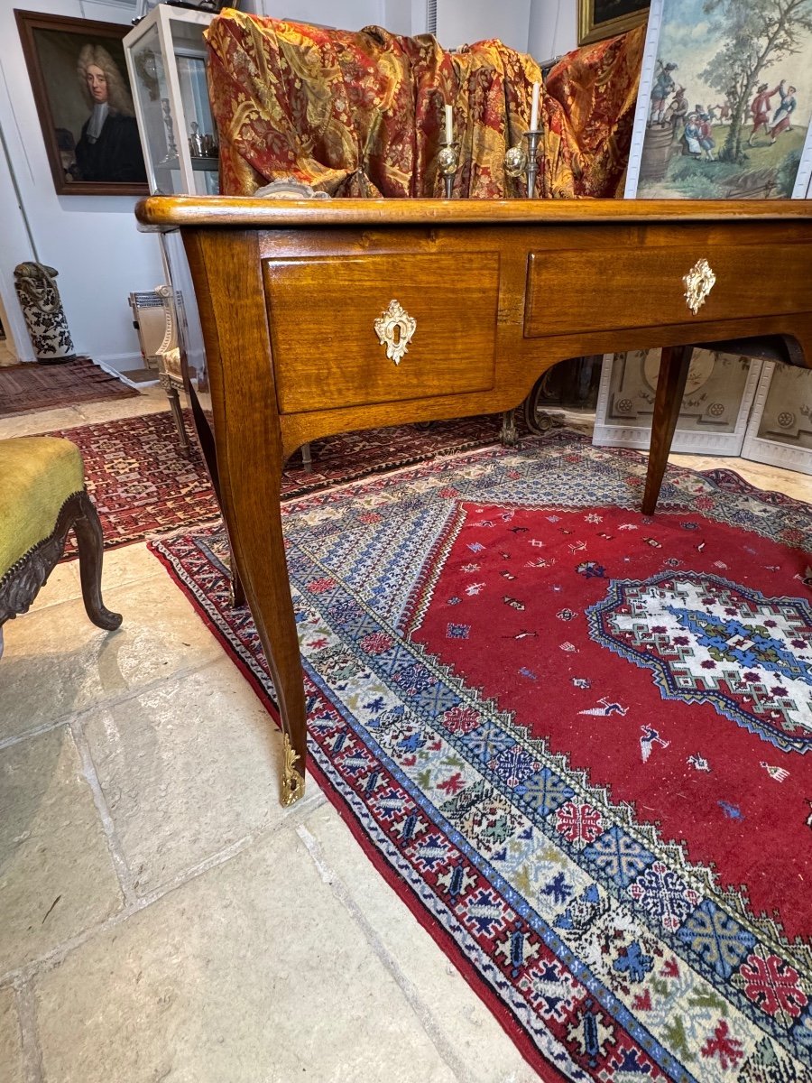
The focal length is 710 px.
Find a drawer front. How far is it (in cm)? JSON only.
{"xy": [350, 334], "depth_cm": 97.7}
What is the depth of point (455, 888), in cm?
107.4
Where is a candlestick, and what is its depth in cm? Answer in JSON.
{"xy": [531, 161], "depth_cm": 190.5}
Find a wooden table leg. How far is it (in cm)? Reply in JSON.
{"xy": [249, 464], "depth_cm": 97.6}
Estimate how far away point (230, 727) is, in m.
1.363
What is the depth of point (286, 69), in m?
2.322
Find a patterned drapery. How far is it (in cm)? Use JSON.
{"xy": [401, 115], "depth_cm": 251.0}
